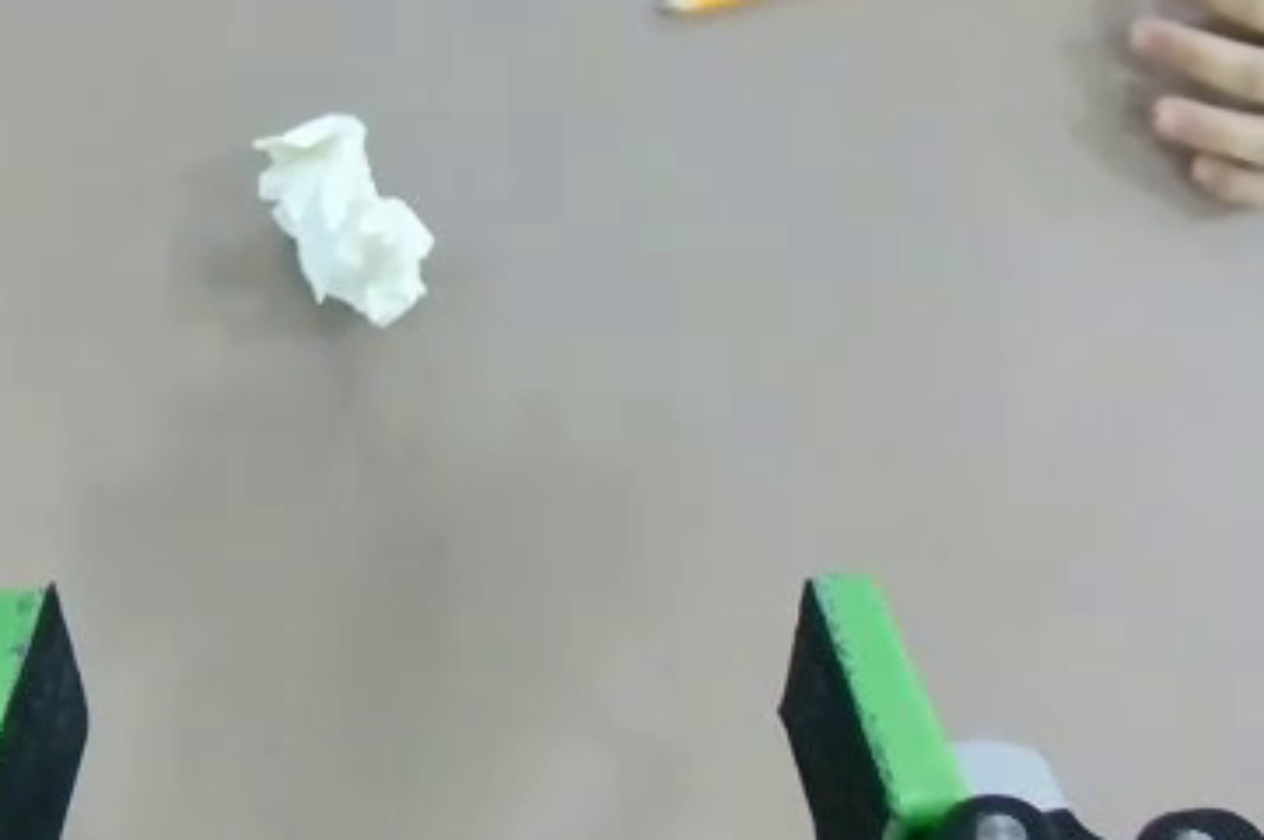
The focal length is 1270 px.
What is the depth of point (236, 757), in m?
0.354
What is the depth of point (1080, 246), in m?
0.407
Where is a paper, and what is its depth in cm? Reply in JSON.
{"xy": [362, 243], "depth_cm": 36.4}
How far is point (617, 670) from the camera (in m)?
0.370
